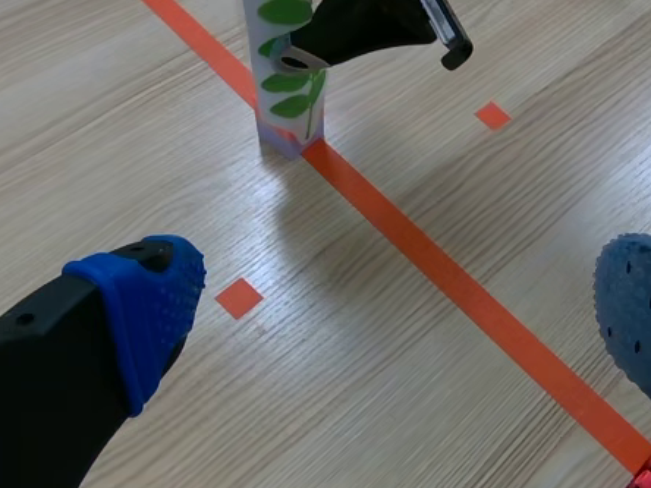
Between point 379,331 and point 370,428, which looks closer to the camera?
point 370,428

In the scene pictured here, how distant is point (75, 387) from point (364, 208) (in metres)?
0.288

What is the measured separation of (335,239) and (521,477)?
165mm

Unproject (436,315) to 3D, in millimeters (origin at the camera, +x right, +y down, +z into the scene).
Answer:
(63, 41, 327)

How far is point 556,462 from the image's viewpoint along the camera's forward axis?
287mm

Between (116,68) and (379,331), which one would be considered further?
(116,68)

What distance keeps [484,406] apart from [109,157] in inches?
11.03

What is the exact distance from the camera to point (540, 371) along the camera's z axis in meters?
0.310

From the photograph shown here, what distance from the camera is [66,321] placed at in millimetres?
81

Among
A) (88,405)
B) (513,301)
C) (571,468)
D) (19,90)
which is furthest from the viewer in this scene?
(19,90)

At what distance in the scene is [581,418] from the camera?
29.7cm

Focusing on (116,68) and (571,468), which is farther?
(116,68)

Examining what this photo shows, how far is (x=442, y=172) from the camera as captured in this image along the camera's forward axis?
0.376 m

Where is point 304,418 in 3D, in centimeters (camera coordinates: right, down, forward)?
(-1.1, 9.0, 30.0)

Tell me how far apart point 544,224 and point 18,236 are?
324 mm

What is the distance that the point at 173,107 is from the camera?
406 mm

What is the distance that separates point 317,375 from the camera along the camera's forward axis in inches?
12.23

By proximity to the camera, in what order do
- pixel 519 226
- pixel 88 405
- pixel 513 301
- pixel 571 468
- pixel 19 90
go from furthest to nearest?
1. pixel 19 90
2. pixel 519 226
3. pixel 513 301
4. pixel 571 468
5. pixel 88 405

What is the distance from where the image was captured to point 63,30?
1.461 feet

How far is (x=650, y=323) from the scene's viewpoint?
0.096 metres

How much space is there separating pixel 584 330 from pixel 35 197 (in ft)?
1.123

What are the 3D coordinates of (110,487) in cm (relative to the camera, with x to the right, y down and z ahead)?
(-10.4, 11.9, 28.6)

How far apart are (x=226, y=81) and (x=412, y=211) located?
0.554 ft
